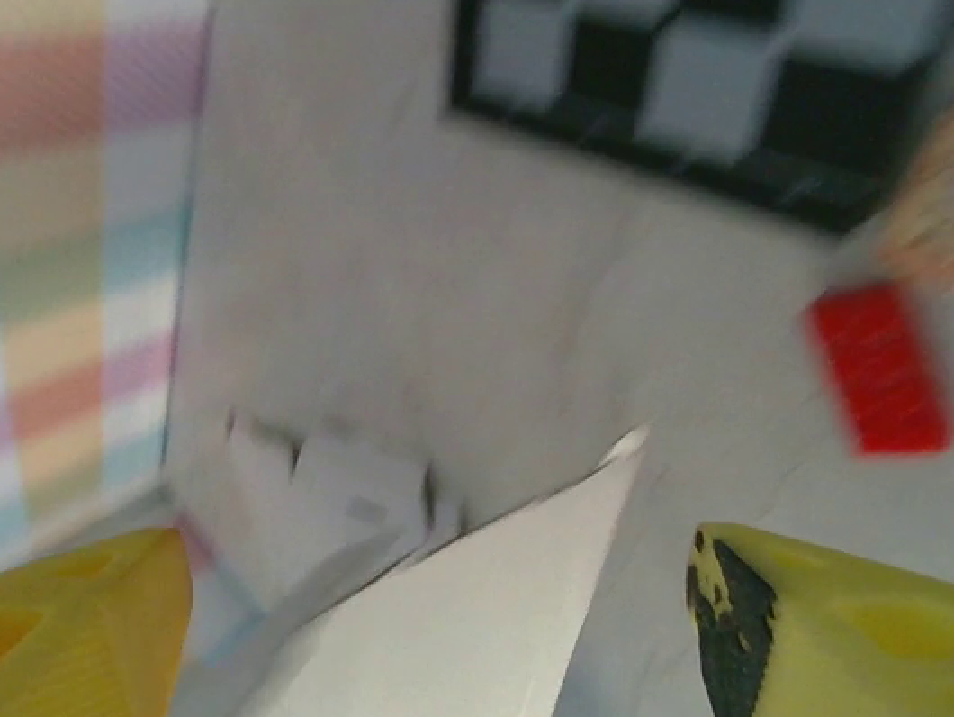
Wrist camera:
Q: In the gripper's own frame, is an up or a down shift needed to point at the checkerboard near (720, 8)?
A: up
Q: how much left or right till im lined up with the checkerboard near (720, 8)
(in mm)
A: 98 mm to the right
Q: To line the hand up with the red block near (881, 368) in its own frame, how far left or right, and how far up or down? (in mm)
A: 168 mm to the right, 67 mm down
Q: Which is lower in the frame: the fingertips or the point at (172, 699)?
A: the point at (172, 699)
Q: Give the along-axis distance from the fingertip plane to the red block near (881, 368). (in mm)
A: roughly 156 mm
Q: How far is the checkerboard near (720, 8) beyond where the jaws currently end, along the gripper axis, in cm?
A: roughly 18.7 cm
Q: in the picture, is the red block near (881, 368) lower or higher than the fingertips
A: higher
